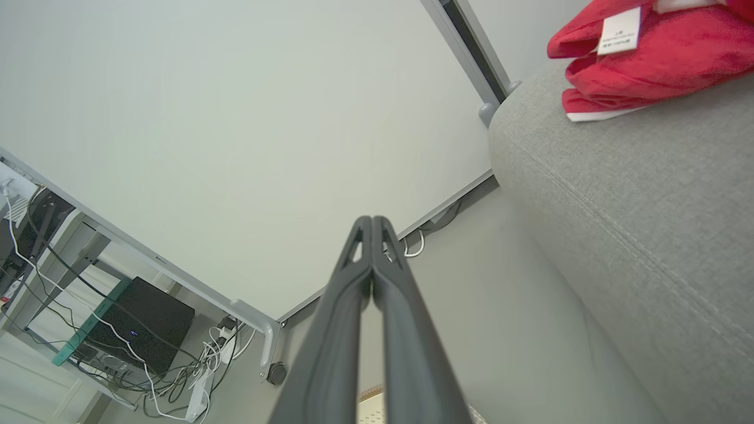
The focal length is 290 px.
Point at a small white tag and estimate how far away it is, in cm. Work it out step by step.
Pixel: (619, 40)
Edge pixels: (602, 28), (638, 33)
Size in the image = sqrt((638 - 602)**2 + (33 - 28)**2) = 36 px
True size ~ 2.5 cm
Distance from the camera = focal length * true size / size in the image = 290 * 2.5 / 36 = 20.1 cm
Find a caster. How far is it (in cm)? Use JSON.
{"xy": [273, 378], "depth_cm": 89.3}
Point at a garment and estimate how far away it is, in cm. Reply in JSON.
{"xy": [629, 81], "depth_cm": 20.8}
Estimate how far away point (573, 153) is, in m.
0.272
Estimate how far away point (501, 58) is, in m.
0.651
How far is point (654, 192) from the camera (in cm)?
19.5
